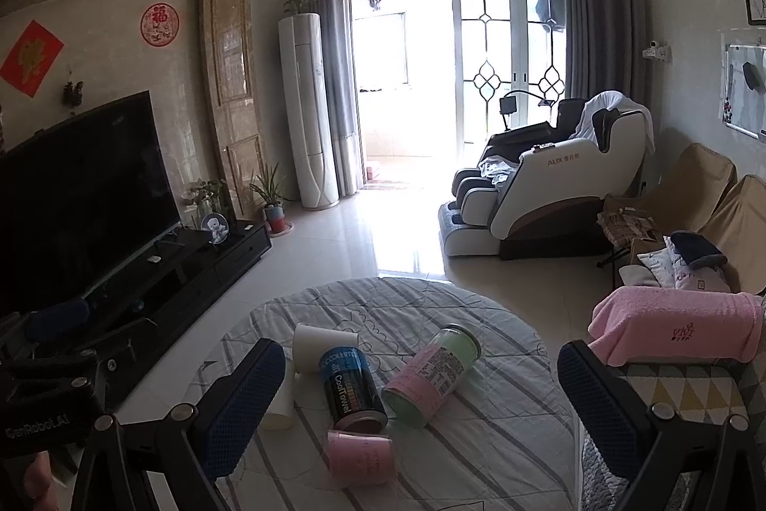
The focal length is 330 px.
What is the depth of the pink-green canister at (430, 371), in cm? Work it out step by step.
Actual size ≈ 6.3 cm
Opposite edges: (413, 356), (452, 390)
Size in the image = √((452 - 413)² + (390 - 356)²) = 52 px
Distance = focal length × actual size / size in the image = 330 × 6.3 / 52 = 40.0 cm
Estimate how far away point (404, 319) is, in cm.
53.7
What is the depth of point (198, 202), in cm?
184.8
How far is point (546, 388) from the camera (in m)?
0.395
